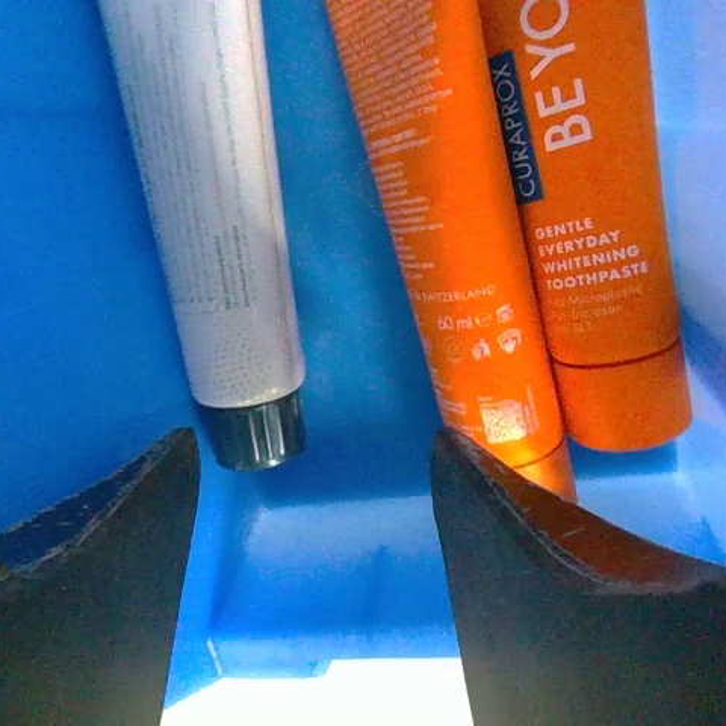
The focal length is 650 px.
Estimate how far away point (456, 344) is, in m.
0.15
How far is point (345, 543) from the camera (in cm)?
18.4
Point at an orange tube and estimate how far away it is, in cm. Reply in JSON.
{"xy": [410, 44], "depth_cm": 12.8}
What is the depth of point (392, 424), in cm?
19.0
